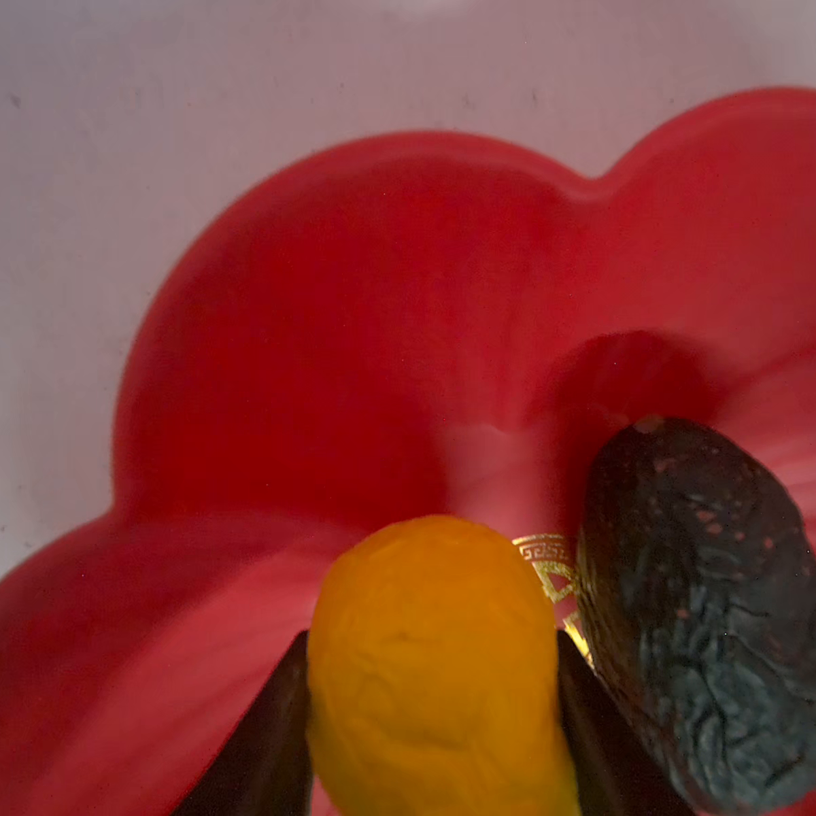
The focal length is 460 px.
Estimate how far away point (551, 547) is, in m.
0.133
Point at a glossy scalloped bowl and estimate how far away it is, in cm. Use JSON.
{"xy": [815, 349], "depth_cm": 10.4}
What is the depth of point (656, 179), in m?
0.073
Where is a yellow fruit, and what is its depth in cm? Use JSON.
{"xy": [434, 732], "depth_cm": 7.1}
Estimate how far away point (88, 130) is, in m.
0.101
